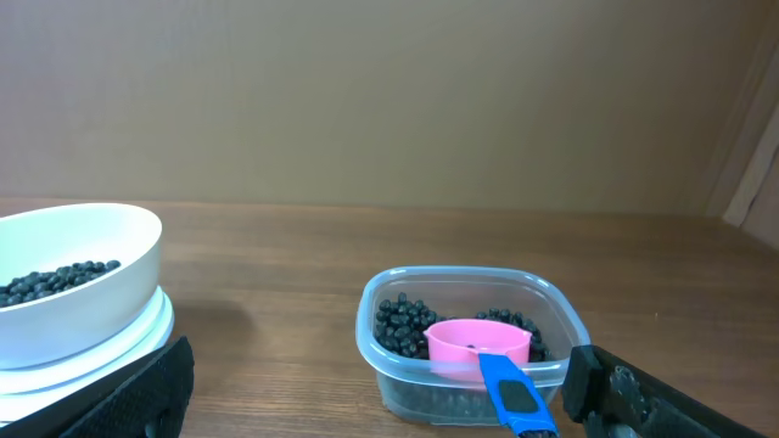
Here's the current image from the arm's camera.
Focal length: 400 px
To grab the pink scoop, do I steer left or right?
Answer: Right.
What is the distance that the fingertips are from the white bowl seen at (52, 237)?
Answer: 404 mm.
How far off is the pink scoop from whoever took this picture?
Answer: 310 mm.
